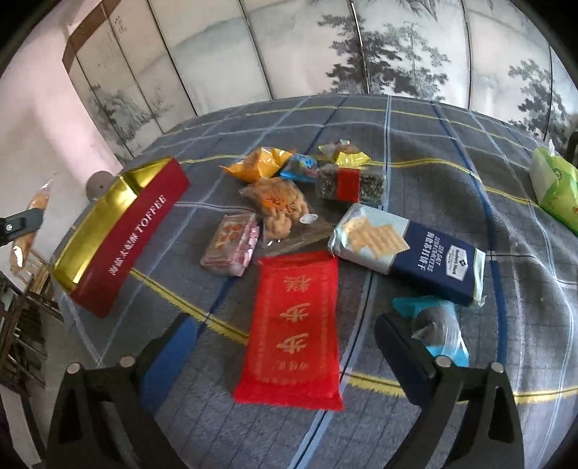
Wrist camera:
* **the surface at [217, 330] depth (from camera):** 14.5 centimetres
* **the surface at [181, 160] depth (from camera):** 38.2 centimetres
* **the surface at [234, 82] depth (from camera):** 89.6 centimetres
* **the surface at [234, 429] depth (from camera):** 9.9 centimetres
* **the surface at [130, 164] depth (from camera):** 54.5 centimetres
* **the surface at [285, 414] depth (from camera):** 10.2 centimetres
